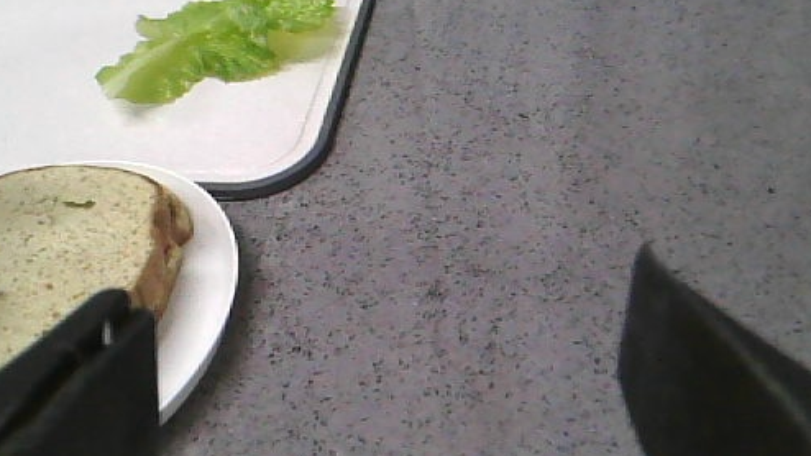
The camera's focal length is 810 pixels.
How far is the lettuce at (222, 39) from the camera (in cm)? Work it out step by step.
Physical size: about 15.0 cm
Endpoints: (97, 81), (332, 3)
Size in pixels = sqrt((332 - 97)^2 + (81 - 3)^2) = 248 px
Depth = focal length * physical size / size in pixels = 810 * 15.0 / 248 = 49.0 cm
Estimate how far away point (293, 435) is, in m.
0.306
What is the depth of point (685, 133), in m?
0.422
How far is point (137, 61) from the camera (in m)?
0.480
